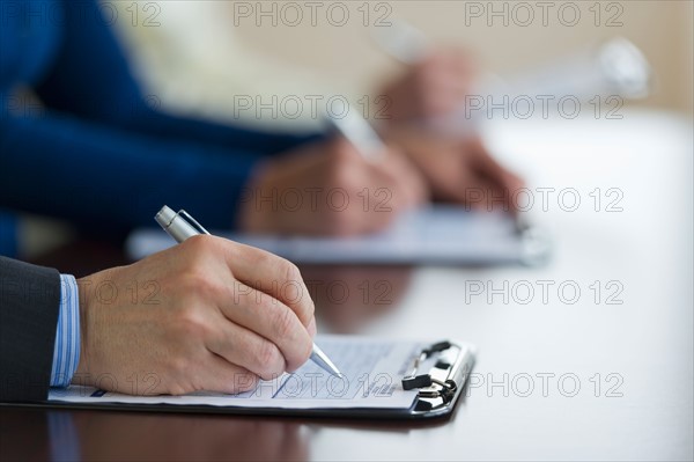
**Question:** How far is the spot at x=593, y=372 to the pen located at x=193, y=228 (centimeters)?
**Answer:** 25.2 cm

**Question:** From where this photo was taken, how far away is the light blue shirt cuff (centimeters)?
**Answer:** 88.0 cm

**Question:** camera to the pen located at x=193, y=228 distance pls
Give it in centimeters.
**Answer:** 91.8 cm

**Question:** What's the range from the camera to the spot at x=540, y=338 (centimeters)?
**Answer:** 104.7 cm

**Question:** How much distance separates the camera from the metal clip on clipboard located at x=438, y=376 (centimeters)?
**Answer:** 89.9 cm

